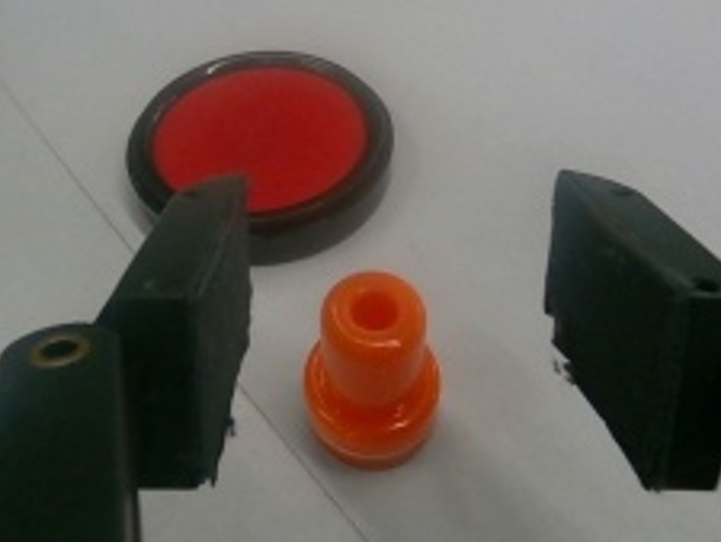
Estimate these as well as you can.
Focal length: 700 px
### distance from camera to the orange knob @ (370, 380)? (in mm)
118 mm

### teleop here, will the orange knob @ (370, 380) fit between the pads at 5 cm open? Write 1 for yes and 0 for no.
1

